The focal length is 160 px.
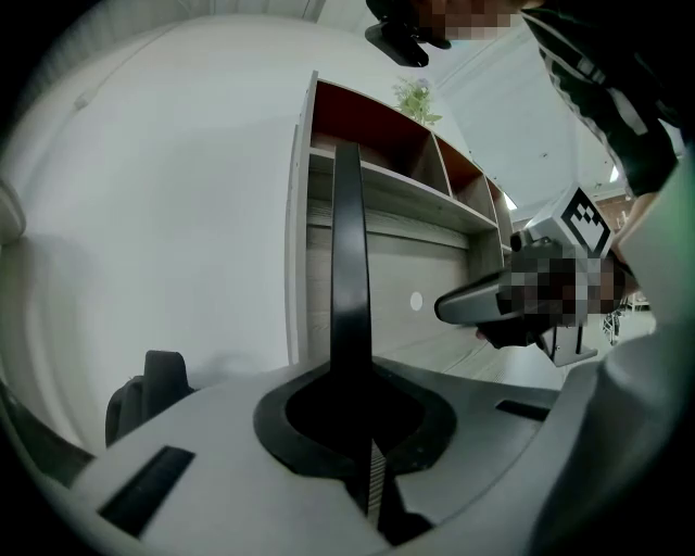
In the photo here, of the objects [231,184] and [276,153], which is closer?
[231,184]

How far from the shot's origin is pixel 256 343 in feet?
0.868

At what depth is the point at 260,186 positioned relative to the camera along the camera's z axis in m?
0.284

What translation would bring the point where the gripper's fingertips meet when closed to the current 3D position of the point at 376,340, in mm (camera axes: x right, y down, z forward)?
(63, 99, 263)

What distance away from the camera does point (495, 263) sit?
1.524 feet

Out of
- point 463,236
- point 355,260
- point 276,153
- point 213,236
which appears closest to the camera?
point 355,260

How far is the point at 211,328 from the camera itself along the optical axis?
0.235m

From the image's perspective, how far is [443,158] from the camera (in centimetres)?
42.5

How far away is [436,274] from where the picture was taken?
1.554 feet

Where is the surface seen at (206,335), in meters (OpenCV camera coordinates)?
(-0.248, 0.104, 0.230)

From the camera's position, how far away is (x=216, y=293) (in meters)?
0.244

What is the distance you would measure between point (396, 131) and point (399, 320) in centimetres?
50.9

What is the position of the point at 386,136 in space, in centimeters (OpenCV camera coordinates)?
(10.9, -39.1, 36.7)

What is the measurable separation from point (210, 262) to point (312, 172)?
0.235m

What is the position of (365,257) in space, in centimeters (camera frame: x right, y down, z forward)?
(1.0, -1.0, 8.4)

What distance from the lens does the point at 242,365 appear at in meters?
0.250

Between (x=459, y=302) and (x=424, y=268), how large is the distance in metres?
0.349

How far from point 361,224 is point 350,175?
0.127 ft

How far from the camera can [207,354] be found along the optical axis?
8.92 inches

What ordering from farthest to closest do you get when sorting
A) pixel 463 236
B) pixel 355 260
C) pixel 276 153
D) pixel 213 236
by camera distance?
pixel 463 236 → pixel 276 153 → pixel 213 236 → pixel 355 260

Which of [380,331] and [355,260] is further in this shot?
[380,331]

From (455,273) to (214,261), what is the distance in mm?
681

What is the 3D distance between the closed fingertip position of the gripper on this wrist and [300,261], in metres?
0.115

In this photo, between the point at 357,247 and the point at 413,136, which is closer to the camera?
the point at 357,247

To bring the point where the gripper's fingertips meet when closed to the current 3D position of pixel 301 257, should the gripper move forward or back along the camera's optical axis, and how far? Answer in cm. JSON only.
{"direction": "forward", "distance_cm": 6.8}

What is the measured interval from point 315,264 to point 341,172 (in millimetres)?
241

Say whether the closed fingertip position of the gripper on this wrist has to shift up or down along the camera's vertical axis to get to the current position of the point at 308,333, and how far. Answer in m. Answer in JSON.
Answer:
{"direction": "down", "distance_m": 0.061}
